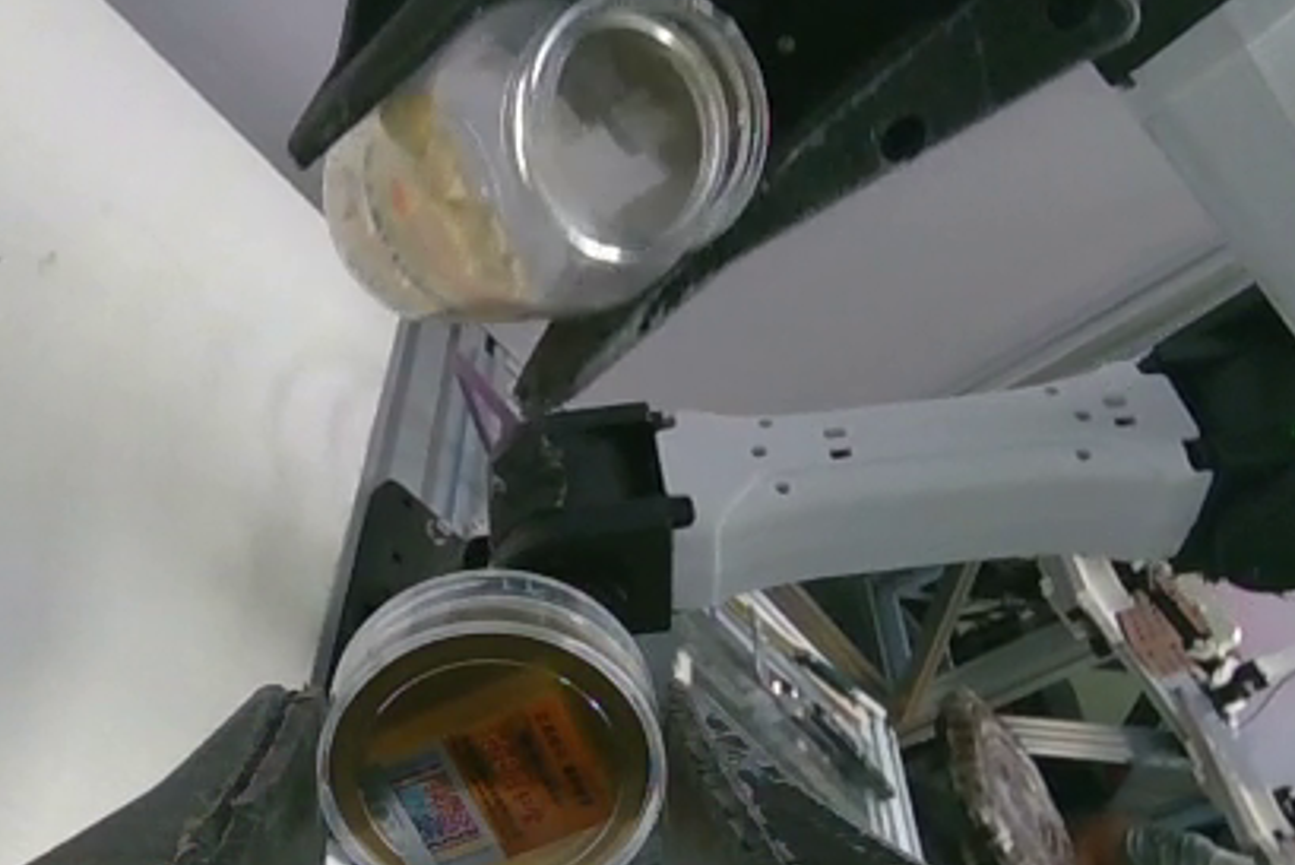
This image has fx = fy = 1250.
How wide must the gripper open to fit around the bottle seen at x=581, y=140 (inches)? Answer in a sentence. The bottle seen at x=581, y=140 has a width of 2 in.
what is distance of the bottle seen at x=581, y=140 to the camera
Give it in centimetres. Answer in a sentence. From the viewpoint of this photo, the bottle seen at x=581, y=140 is 17 cm away.
